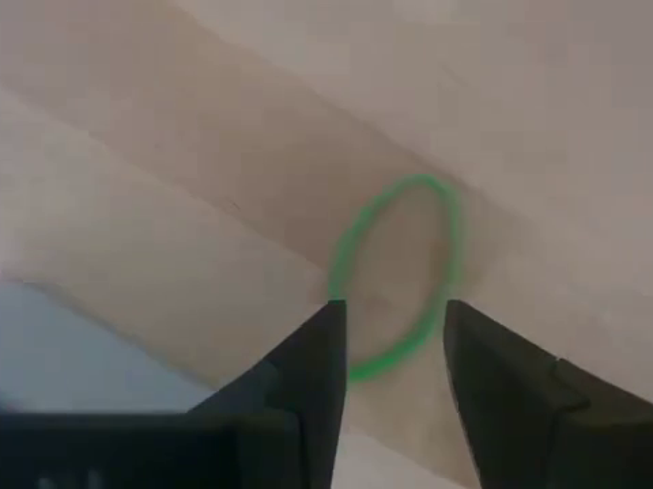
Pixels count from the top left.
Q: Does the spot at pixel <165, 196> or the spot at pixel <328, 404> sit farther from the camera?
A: I think the spot at pixel <165, 196>.
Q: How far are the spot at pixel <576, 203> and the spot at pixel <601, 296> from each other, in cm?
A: Somewhere around 3.3 centimeters.
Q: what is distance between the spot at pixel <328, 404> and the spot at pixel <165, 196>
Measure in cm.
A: About 10.7 centimeters, straight-line.
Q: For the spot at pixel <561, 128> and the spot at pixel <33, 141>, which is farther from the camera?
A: the spot at pixel <33, 141>
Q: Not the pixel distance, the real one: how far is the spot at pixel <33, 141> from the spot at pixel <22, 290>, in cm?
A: approx 5.3 centimeters
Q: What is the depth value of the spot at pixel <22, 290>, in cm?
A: Roughly 16.3 centimeters.
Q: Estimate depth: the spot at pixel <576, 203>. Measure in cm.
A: Estimated at 13.6 centimeters.
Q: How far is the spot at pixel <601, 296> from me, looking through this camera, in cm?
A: Close to 14.1 centimeters.
